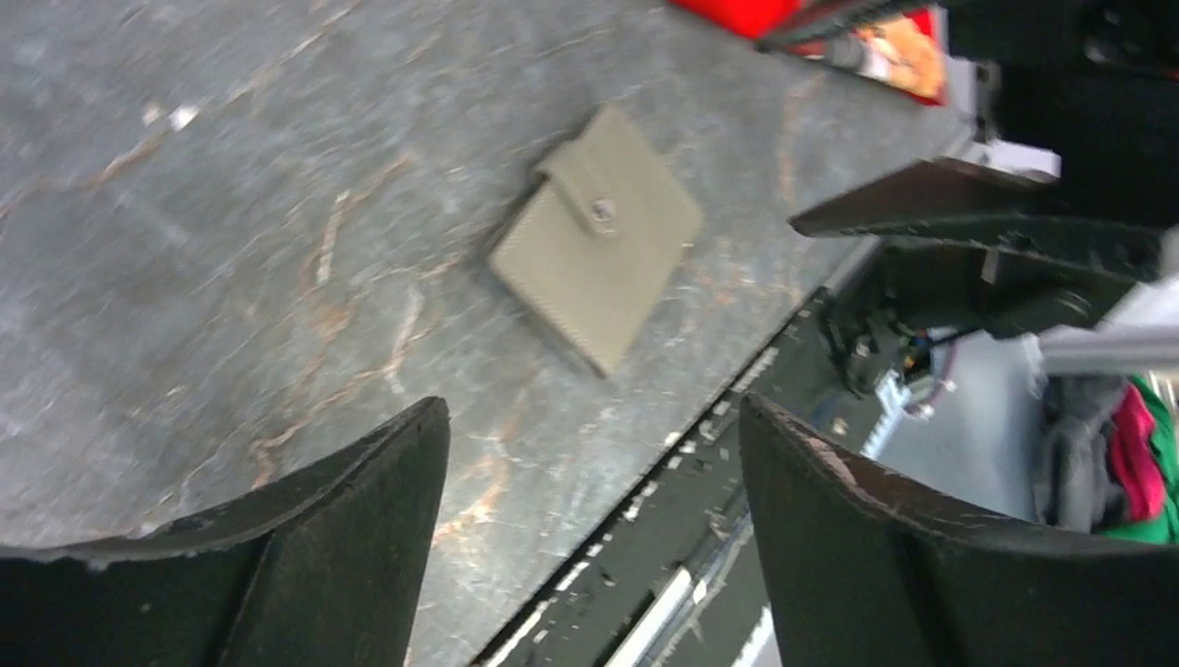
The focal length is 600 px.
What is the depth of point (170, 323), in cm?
17.5
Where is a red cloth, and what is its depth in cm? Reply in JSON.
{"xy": [1132, 457], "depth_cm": 63.4}
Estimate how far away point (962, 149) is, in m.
0.599
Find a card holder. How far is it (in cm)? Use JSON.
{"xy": [587, 253], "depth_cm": 25.7}
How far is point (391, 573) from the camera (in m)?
0.103
